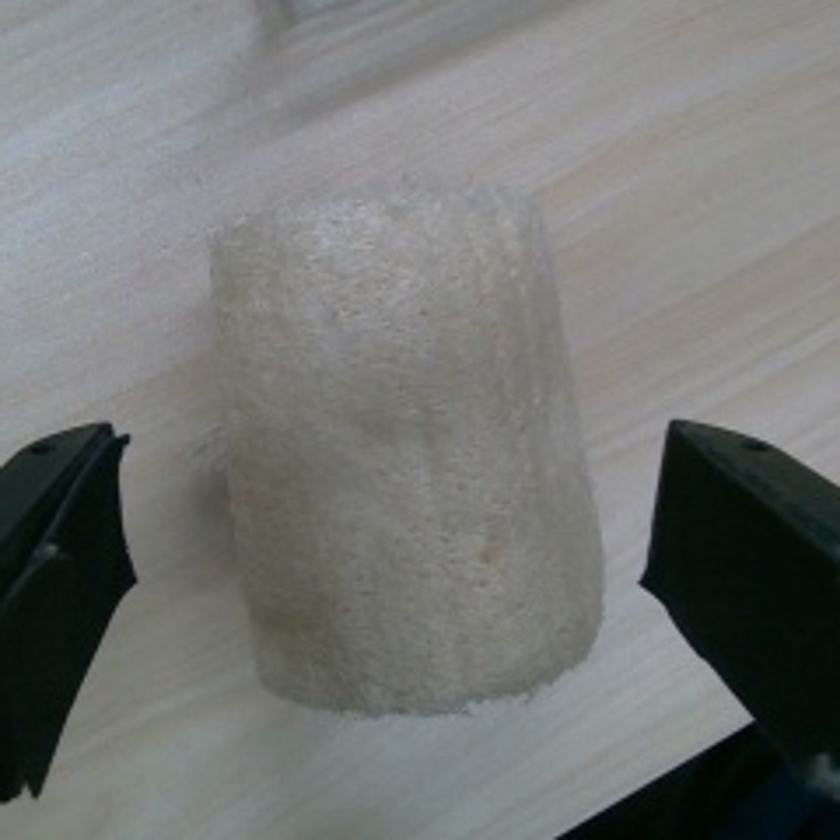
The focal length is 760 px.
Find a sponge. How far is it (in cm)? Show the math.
Location: (414, 523)
Edge pixels: (357, 196), (446, 709)
Apparent size = √((446 − 357)² + (709 − 196)²) = 521 px
Actual size ≈ 7.5 cm
Depth = focal length × actual size ÷ apparent size = 760 × 7.5 ÷ 521 = 10.9 cm
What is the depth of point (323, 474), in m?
0.112
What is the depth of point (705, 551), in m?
0.089
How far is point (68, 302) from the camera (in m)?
0.159
